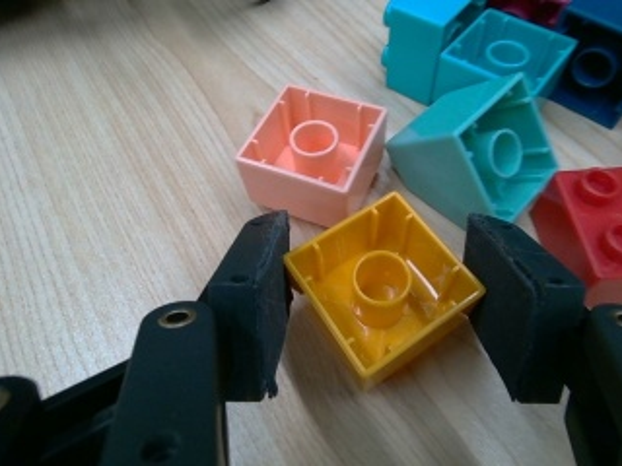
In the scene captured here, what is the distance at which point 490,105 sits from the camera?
0.341 feet

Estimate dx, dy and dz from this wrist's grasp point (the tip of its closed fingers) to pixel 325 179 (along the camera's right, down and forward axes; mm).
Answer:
(-13, -21, 6)

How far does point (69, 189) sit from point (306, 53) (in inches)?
3.94

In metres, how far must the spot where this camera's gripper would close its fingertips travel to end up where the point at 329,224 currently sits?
0.018

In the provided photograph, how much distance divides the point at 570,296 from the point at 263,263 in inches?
1.95

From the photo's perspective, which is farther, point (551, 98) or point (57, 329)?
point (551, 98)

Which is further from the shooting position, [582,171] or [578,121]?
[578,121]

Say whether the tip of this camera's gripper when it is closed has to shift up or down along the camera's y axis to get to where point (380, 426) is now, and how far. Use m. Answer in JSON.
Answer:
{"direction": "down", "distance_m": 0.038}

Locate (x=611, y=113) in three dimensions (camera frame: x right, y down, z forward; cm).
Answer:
(10.1, -4.0, 13.4)

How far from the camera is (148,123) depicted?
157mm

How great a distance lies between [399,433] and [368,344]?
25 millimetres

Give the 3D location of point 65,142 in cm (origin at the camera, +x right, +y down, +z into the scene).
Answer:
(-8.7, -3.2, 15.6)

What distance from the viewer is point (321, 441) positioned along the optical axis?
0.316ft

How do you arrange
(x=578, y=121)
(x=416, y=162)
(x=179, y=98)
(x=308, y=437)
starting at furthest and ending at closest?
(x=179, y=98), (x=578, y=121), (x=416, y=162), (x=308, y=437)

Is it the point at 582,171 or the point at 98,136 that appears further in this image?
the point at 98,136

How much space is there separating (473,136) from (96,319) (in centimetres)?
11.4

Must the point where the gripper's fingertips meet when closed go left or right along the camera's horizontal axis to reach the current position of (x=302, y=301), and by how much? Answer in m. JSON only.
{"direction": "left", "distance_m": 0.020}

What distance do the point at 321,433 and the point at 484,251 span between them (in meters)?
0.056

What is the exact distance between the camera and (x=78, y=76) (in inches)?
6.89

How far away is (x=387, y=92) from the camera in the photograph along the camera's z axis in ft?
0.508

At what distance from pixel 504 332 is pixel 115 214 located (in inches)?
4.61

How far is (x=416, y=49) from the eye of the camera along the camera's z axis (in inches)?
5.28

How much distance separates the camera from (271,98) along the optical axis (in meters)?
0.158

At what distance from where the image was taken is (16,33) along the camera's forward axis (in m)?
0.195

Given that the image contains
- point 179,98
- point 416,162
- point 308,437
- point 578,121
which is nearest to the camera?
point 308,437

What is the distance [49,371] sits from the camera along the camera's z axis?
11.2cm

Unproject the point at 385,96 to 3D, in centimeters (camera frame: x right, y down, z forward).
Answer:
(2.8, -5.0, 15.4)
